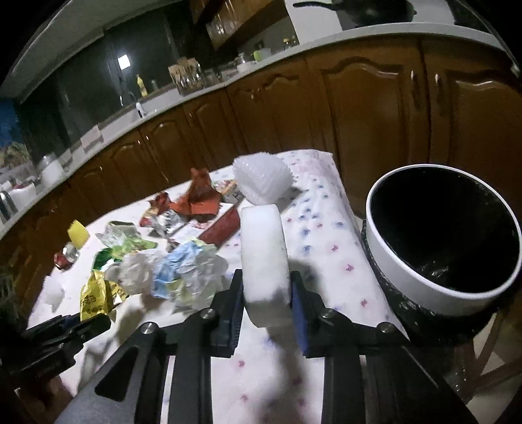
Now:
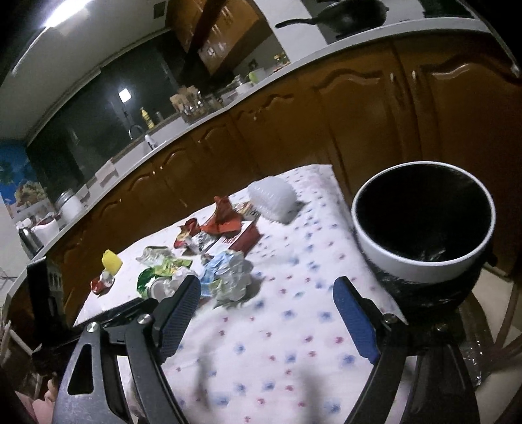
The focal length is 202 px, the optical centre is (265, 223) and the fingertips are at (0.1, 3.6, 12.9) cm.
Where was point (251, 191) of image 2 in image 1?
[237, 167]
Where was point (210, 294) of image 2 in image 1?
[168, 297]
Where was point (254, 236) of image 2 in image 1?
[234, 224]
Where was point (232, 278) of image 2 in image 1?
[197, 280]
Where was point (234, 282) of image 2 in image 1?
[199, 286]
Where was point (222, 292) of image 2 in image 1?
[182, 298]
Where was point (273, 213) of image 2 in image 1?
[261, 197]
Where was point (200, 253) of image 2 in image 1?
[166, 237]
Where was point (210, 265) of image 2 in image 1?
[171, 257]
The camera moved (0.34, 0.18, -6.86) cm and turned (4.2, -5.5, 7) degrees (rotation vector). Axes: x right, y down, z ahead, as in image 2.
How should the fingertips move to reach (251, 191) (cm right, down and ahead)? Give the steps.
Same point in image 1: (237, 167)
Lens distortion: small
Without the rotation = (237, 167) rotated by (-4.2, 5.5, -7) degrees = (251, 186)
Parallax in y = 186 - 191 = -5 px, too small to triangulate
Depth by eye ≈ 34.0 cm
Right of the camera = (x - centre x) * depth / focal length = (251 - 265) * 34.0 / 202 = -2.4 cm
Down from the camera = (y - centre y) * depth / focal length = (191 - 223) * 34.0 / 202 = -5.4 cm
From the fingertips = (right, down, depth) - fingertips = (-2.4, -5.4, 34.0) - (0.1, 3.6, 12.9) = (-2.5, -9.0, 21.1) cm
Would closing now pinch that exact spot? no
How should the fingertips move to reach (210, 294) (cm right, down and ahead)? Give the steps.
Same point in image 1: (168, 297)
Lens distortion: too large to triangulate
Depth by eye ≈ 23.2 cm
Right of the camera ≈ -6.7 cm
Down from the camera ≈ 8.8 cm
From the fingertips = (right, down, depth) - fingertips = (-6.7, 8.8, 23.2) - (0.1, 3.6, 12.9) = (-6.8, 5.2, 10.3) cm
Would closing now pinch that exact spot? no
